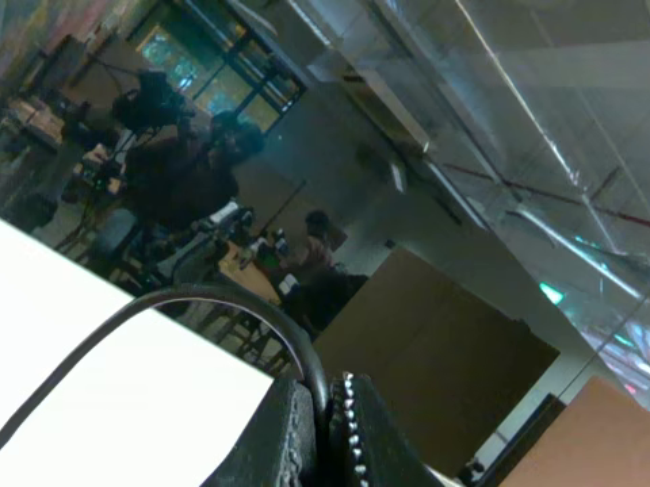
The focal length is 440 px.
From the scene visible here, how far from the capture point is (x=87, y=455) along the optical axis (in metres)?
0.599

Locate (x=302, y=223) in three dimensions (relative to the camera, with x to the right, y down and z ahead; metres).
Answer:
(-0.075, -0.066, 1.481)

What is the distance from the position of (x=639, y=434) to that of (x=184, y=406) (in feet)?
2.789

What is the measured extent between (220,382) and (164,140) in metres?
0.875

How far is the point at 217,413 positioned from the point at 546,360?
35.27 inches

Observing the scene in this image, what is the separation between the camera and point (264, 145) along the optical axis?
1397 mm

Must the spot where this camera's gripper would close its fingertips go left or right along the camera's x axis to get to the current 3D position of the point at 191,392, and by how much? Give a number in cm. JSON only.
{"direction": "left", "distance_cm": 19.0}

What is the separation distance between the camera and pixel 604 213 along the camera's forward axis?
6.237ft

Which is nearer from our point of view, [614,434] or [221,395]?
[221,395]

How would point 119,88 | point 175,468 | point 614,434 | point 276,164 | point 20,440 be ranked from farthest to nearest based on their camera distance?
point 276,164
point 119,88
point 614,434
point 175,468
point 20,440

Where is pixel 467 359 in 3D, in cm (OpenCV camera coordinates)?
(39.9, 32.4, 122.7)

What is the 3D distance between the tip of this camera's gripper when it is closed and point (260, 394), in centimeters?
61.9

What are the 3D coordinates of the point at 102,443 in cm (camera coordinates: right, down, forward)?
(-30.7, 27.5, 60.1)

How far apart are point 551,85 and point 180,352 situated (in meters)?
1.635

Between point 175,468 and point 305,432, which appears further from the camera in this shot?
point 175,468

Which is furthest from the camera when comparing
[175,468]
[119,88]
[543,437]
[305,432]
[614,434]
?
[119,88]

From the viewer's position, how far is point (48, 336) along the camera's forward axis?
53.3 cm

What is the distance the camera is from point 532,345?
1191 mm

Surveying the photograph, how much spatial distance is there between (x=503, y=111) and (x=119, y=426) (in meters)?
1.692

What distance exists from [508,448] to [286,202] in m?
0.932

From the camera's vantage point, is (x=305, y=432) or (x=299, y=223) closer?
(x=305, y=432)

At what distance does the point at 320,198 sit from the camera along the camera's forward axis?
149.1 cm

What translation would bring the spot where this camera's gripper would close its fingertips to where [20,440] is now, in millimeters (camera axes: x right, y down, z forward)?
(-389, 219, 463)

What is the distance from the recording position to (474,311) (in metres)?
1.328

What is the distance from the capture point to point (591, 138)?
1738 mm

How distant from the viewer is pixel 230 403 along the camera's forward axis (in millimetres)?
659

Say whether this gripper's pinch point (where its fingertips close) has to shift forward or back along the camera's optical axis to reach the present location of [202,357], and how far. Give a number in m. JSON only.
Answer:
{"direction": "forward", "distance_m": 0.525}
